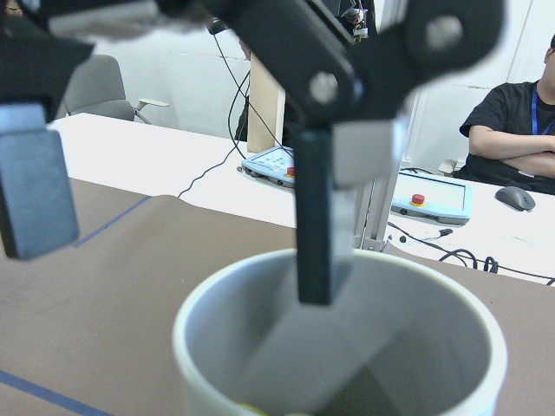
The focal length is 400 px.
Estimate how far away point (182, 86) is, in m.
2.673
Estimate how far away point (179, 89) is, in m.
2.688
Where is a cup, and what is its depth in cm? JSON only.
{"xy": [405, 342], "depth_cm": 13.5}
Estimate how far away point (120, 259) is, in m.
0.568
